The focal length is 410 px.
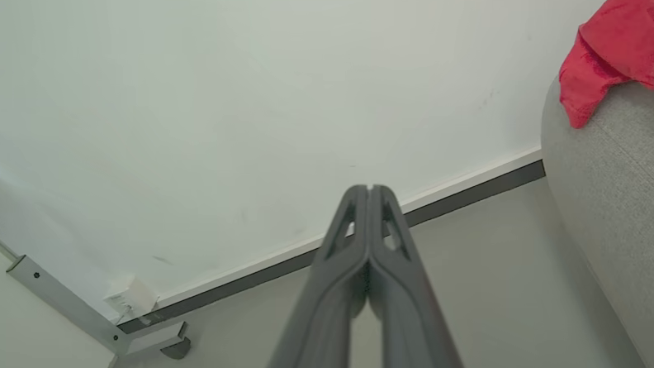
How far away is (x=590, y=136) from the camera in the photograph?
341 mm

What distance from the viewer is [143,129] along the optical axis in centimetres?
82.8

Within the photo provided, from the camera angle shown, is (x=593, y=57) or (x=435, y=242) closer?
(x=593, y=57)

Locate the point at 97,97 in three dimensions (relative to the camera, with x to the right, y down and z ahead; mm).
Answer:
(-426, -163, 798)

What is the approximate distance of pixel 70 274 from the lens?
3.634 ft

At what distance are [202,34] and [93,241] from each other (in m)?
0.61

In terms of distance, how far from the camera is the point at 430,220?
867 mm

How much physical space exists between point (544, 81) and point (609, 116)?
39.1cm

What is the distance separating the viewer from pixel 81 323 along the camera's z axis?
3.080 ft

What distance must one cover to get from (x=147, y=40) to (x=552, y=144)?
66.1cm

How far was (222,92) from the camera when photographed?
0.76 meters

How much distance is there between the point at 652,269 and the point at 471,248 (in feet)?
1.62

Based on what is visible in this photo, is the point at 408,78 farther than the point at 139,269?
No

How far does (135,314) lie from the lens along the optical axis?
1.09 meters

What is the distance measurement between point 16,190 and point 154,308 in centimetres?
41.6

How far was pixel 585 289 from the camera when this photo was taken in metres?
0.56

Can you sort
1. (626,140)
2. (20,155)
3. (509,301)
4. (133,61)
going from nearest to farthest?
(626,140), (509,301), (133,61), (20,155)

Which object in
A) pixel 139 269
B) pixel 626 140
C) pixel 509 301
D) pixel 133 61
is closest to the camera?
pixel 626 140

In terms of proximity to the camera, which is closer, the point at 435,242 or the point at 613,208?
the point at 613,208

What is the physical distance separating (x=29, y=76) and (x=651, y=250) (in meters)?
0.97

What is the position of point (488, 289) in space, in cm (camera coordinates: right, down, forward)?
(26.7, 17.5, 65.7)

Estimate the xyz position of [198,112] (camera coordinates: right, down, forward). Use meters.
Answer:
(-0.241, -0.135, 0.792)

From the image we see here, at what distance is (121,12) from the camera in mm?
701
